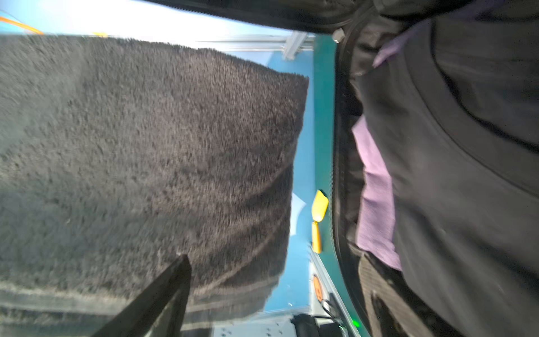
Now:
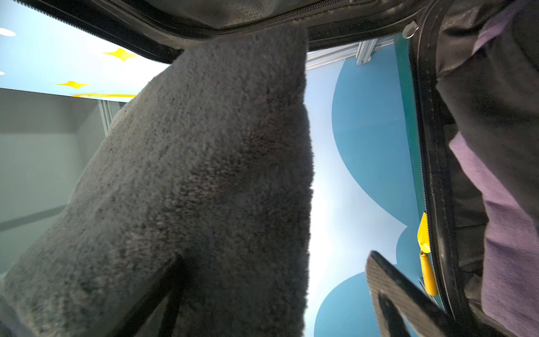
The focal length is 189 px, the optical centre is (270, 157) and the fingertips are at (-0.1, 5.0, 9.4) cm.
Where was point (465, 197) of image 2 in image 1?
[354, 170]
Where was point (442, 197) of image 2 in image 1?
[342, 169]
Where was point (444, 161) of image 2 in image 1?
[346, 143]
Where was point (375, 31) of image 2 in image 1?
[312, 26]
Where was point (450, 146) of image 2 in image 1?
[353, 130]
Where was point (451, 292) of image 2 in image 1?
[340, 239]
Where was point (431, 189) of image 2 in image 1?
[337, 163]
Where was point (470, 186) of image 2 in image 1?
[358, 161]
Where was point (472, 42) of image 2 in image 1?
[373, 57]
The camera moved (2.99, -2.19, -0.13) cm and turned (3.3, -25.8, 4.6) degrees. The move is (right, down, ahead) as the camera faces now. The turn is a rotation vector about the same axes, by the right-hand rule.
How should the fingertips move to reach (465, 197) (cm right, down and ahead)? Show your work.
Same point in image 1: (354, 170)
Lens distortion: small
Corrected for the turn = (354, 170) rotated by (-3.3, 25.8, -4.6) degrees = (496, 175)
Parallax in x = 496 − 465 = 31 px
Pixels from centre = 496 − 270 = 226 px
Depth = (focal length × move right − pixels from centre × move ahead) / parallax = (189 × 2.99 − 226 × (-0.13)) / 31 = (565.11 − (-29.38)) / 31 = 594.49 / 31 = 19.2 cm
Right of the camera ≈ 19.8 cm
Down from the camera ≈ 3.9 cm
From the fingertips = (right, down, depth) − fingertips = (19.8, 3.9, 19.2) − (-0.1, 5.0, 9.4) = (19.9, -1.1, 9.8) cm
Between the fingers? no
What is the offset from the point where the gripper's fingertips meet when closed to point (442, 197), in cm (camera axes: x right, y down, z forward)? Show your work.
Same point in image 1: (342, 169)
Lens distortion: small
Corrected for the turn = (342, 169) rotated by (-3.3, 25.8, -4.6) degrees = (473, 174)
Parallax in x = 473 − 442 = 31 px
Pixels from centre = 473 − 270 = 203 px
Depth = (focal length × move right − pixels from centre × move ahead) / parallax = (189 × 2.99 − 203 × (-0.13)) / 31 = (565.11 − (-26.39)) / 31 = 591.5 / 31 = 19.1 cm
Right of the camera ≈ 17.3 cm
Down from the camera ≈ 3.8 cm
From the fingertips = (right, down, depth) − fingertips = (17.3, 3.8, 19.1) − (-0.1, 5.0, 9.4) = (17.4, -1.2, 9.7) cm
Between the fingers? no
